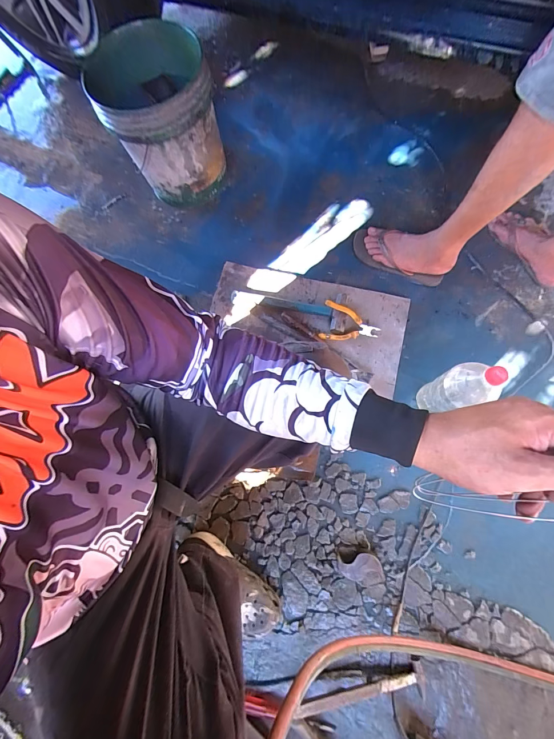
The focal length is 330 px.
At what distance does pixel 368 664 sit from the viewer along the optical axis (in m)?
0.69

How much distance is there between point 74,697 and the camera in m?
0.35

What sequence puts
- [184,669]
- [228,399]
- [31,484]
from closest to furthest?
[31,484]
[228,399]
[184,669]

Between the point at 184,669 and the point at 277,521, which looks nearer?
the point at 184,669

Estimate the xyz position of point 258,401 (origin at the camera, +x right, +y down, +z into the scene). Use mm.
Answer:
(-18, 32, 324)

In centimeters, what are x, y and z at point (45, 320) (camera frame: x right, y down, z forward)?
(-15.6, -3.3, 22.0)

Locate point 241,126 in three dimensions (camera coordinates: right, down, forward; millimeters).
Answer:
(-123, -837, 1120)

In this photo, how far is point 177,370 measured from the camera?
319 millimetres

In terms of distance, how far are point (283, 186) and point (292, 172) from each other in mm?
60

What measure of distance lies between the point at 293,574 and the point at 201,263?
2.924ft

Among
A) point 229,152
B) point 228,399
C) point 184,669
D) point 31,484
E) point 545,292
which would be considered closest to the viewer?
point 31,484

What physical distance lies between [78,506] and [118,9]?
1278mm

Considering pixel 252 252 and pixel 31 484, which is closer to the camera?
pixel 31 484

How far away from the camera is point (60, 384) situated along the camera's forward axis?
0.811 feet

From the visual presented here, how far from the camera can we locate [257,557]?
2.483 feet

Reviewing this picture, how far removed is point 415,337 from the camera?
0.89m

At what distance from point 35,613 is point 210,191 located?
1057mm

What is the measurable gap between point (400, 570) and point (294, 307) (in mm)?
675

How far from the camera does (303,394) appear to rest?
0.31m

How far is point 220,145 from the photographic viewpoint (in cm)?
94.7

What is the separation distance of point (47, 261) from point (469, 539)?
0.91 meters

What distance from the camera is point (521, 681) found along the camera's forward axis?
2.139 feet

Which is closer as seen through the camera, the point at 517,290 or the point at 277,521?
the point at 277,521
